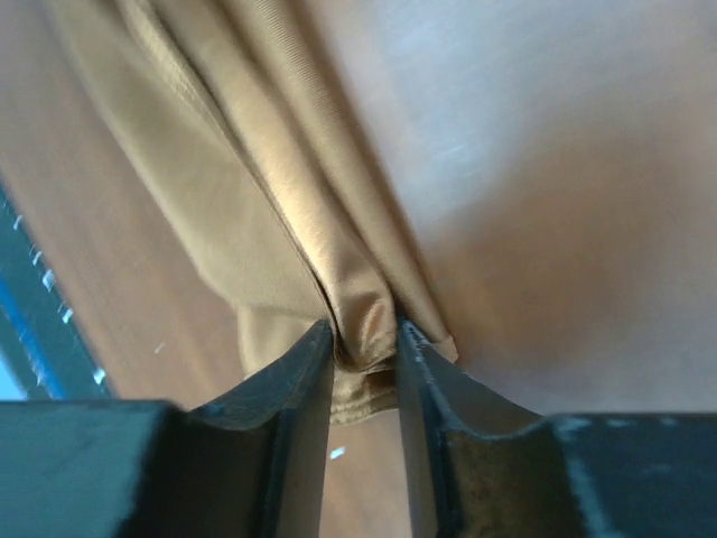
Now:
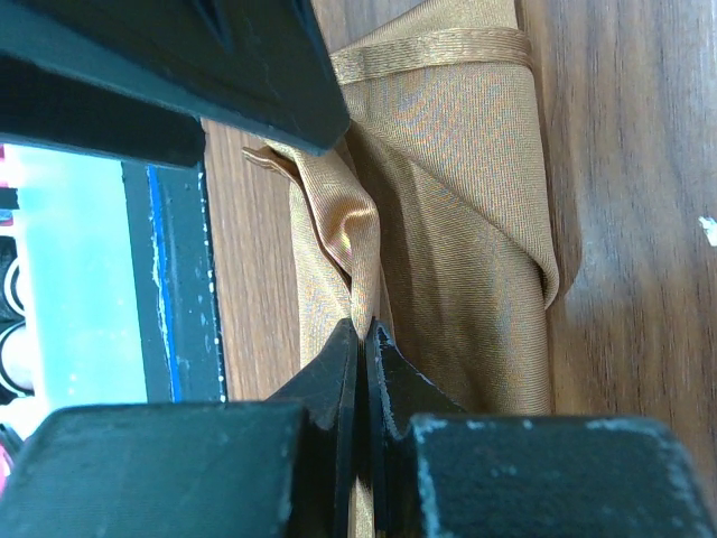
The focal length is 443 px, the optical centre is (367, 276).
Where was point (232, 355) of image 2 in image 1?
[36, 226]
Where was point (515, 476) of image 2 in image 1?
on the gripper
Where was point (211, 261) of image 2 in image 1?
out of view
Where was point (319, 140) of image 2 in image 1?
moved
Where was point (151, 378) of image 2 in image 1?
out of view
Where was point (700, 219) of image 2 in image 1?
out of view
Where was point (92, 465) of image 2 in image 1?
on the gripper
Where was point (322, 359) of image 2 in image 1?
on the gripper
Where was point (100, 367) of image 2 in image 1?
out of view
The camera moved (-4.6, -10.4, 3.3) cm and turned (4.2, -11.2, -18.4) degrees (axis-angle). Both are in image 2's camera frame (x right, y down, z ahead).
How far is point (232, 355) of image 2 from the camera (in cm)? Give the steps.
Match in image 1: (36, 226)
Lens distortion: small
With the camera's turn undone = (36, 226) rotated by (-4.2, 11.2, 18.4) degrees = (180, 185)
Shift in y = 185 − 355 = -170 px
Pixels from centre = 185 − 276 = -91 px
Depth = (focal length × move down − pixels from centre × move ahead) / shift = (443 × (-10.4) − (-91) × 3.3) / (-170) = (-4607.2 − (-300.3)) / (-170) = -4306.9 / (-170) = 25.3 cm
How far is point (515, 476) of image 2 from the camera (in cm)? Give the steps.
Match in image 1: it moves with the camera, so can't triangulate
Depth ≈ 3.1 cm
